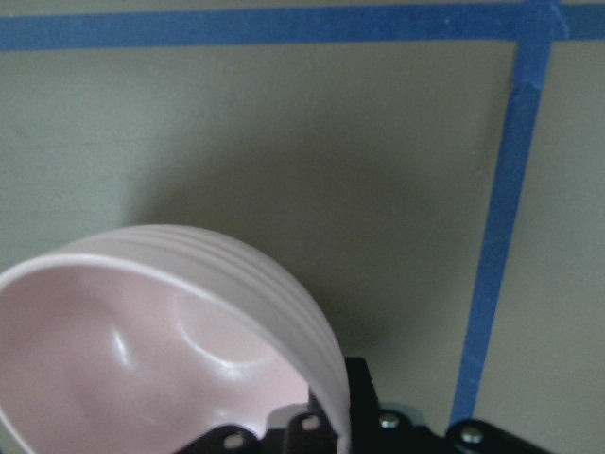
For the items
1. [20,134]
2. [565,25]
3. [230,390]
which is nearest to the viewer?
[565,25]

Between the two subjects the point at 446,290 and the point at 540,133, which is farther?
the point at 446,290

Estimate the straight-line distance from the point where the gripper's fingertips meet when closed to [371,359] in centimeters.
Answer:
3.1

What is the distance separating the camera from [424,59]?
0.134 metres

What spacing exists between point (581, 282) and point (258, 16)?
0.486 ft

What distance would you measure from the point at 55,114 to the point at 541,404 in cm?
22.5

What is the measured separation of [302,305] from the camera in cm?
13.0

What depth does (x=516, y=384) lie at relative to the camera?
0.615ft

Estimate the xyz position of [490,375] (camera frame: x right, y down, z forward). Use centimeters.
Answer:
(7.9, 6.2, 18.6)

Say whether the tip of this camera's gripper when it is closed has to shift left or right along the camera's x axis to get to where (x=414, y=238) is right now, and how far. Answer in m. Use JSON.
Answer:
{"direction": "right", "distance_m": 0.028}

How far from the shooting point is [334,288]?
6.77 inches

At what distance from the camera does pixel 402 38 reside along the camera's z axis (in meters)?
0.132

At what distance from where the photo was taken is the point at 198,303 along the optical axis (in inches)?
6.59

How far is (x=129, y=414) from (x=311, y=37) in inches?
5.88

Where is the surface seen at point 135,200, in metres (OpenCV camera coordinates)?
(-0.062, -0.010, 0.162)

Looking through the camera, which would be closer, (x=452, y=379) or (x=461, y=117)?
(x=461, y=117)

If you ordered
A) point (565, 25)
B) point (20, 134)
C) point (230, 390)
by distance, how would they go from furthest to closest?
point (230, 390), point (20, 134), point (565, 25)

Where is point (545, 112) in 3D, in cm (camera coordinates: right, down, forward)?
(7.7, -3.7, 13.8)

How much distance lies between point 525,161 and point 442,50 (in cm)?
4.6

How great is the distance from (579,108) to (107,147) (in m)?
0.156

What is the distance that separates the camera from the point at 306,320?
0.124m

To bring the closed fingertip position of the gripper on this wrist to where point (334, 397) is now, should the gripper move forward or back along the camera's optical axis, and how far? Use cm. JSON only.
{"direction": "back", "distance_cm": 4.1}

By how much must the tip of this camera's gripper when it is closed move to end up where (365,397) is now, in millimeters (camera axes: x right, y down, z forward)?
(6, -8, -32)

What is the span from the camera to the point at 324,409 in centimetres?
11.8

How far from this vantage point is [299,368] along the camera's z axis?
0.110 meters

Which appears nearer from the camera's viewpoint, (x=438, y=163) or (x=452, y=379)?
(x=438, y=163)

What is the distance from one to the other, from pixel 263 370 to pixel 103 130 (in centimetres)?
10.7
